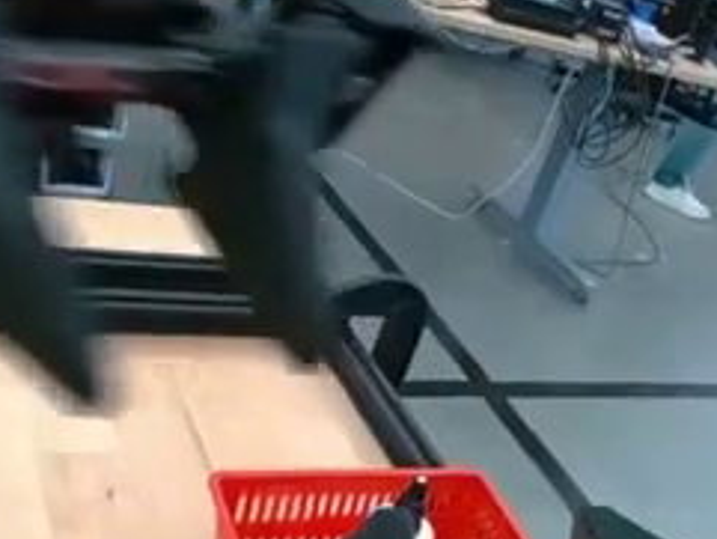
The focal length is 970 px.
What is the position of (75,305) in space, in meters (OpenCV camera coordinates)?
(-0.051, 0.007, 0.179)

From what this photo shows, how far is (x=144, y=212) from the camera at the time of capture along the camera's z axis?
75.8 cm

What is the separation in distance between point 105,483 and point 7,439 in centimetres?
5.7

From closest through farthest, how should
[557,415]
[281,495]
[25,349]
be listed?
[25,349], [281,495], [557,415]

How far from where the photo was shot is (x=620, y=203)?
3.75 m

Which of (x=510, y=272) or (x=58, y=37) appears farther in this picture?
(x=510, y=272)

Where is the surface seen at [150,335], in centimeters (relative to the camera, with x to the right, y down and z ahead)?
(-13.3, 4.3, 62.6)

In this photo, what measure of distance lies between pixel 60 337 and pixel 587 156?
3070 millimetres

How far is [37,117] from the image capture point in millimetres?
225

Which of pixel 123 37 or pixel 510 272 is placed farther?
pixel 510 272

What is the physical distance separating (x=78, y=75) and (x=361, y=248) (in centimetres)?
260.7

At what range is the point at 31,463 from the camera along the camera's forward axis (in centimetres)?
49.1

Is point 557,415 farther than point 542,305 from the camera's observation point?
No

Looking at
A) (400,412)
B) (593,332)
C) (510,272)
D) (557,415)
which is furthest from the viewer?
(510,272)

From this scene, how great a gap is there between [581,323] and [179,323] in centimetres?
233.7

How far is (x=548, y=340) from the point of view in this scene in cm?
266.8

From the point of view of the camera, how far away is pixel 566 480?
2.07m

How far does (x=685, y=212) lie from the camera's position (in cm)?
407.7

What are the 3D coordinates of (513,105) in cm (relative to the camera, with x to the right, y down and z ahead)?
(75.5, -78.2, 478.2)

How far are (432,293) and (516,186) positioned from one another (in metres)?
0.93

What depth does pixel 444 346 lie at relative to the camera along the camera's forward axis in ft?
8.06

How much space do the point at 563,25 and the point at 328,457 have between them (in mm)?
2193

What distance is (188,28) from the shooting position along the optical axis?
9.23 inches
